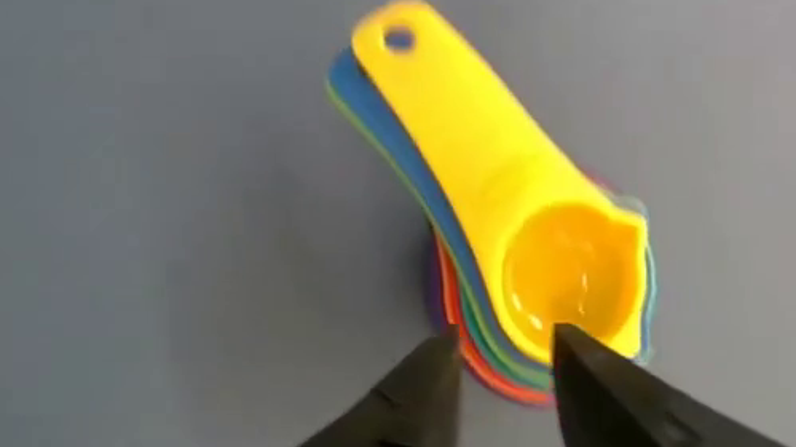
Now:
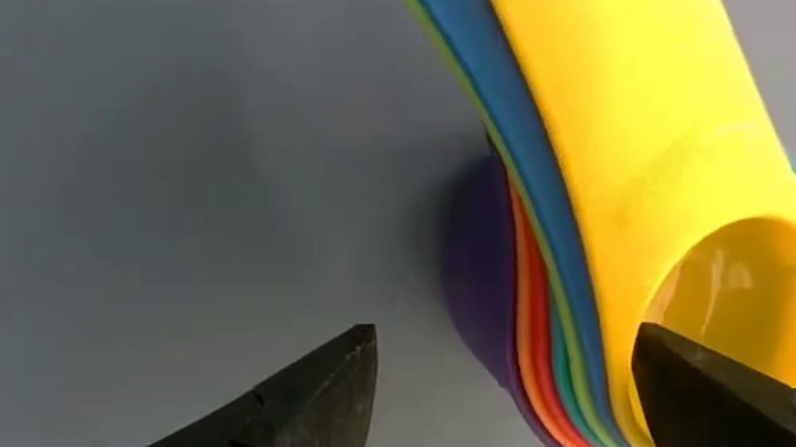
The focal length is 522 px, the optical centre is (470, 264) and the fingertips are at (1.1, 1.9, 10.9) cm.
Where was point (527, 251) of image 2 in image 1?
[440, 249]
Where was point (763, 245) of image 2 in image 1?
[590, 226]
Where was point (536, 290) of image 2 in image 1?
[448, 269]
